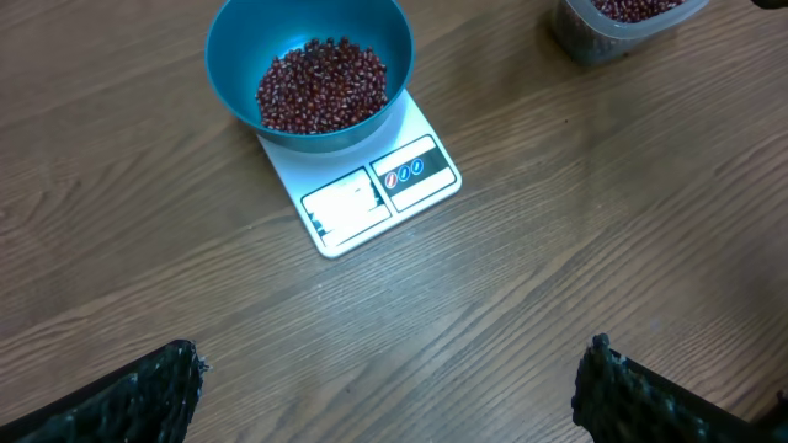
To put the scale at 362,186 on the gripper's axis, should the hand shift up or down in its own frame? down
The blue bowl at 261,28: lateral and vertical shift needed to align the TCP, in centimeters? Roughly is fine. left 12; up 7
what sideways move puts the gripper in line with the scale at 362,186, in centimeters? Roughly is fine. left 3
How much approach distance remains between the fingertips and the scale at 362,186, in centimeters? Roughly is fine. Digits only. 28
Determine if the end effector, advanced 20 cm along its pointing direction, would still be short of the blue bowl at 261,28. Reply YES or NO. YES
